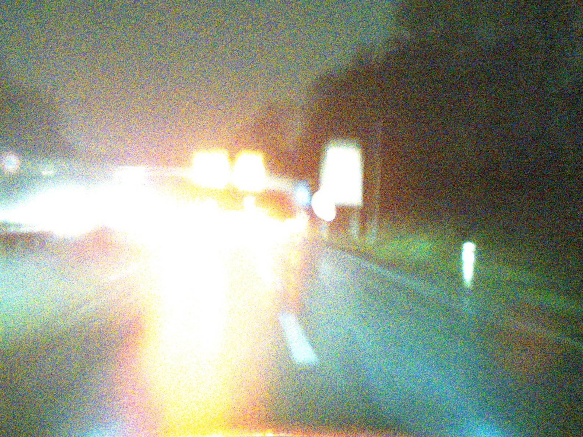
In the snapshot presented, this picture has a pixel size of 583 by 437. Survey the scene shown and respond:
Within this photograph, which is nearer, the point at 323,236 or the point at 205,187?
the point at 323,236

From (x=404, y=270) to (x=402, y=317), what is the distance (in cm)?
804

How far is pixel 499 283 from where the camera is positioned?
14.2 meters

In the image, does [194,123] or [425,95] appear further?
[194,123]

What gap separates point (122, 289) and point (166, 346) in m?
5.70

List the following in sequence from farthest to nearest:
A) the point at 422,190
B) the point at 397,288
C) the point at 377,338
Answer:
1. the point at 422,190
2. the point at 397,288
3. the point at 377,338

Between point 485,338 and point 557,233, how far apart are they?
30.6 feet

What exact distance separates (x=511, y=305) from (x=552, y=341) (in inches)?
123

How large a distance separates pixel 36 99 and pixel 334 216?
19.6 m

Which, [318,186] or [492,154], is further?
[318,186]

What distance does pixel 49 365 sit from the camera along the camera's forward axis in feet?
19.6

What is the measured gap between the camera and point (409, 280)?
14.1 m

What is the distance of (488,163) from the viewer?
20479 mm

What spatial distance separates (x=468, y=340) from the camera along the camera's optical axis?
7423 mm

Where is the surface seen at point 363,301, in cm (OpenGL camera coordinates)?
(128, -142, -1056)

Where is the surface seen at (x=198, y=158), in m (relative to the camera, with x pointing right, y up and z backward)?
(-12.21, 7.55, -76.79)

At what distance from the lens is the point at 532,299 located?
1099 cm

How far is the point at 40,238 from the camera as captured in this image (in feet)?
79.3

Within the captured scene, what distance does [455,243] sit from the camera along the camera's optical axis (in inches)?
923

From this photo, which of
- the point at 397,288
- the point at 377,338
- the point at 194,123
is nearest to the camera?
the point at 377,338

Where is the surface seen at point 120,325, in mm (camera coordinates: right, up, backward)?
(-2368, -1415, -8098)

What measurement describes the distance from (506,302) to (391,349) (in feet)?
15.2

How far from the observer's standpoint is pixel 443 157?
2393cm
